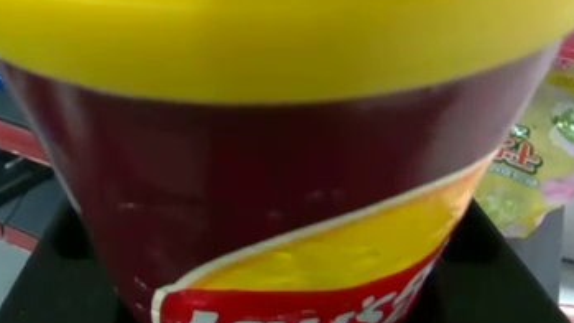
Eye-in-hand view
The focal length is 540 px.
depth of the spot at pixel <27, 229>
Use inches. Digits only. 41.5
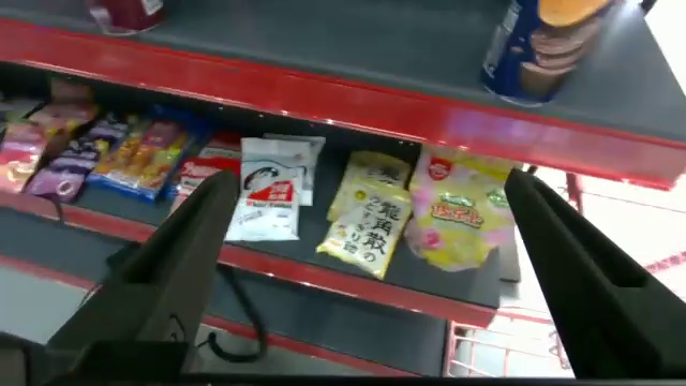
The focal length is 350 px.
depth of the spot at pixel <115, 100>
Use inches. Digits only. 33.5
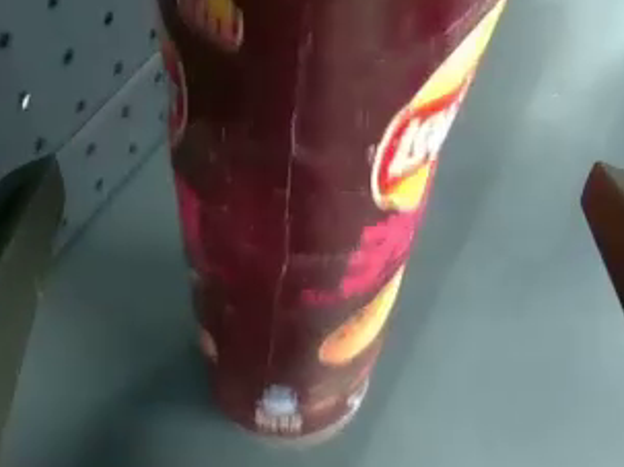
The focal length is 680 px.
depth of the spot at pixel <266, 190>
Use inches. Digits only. 4.9
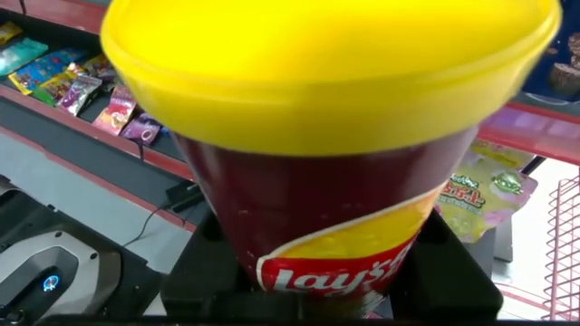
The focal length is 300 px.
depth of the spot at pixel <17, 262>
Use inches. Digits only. 14.0
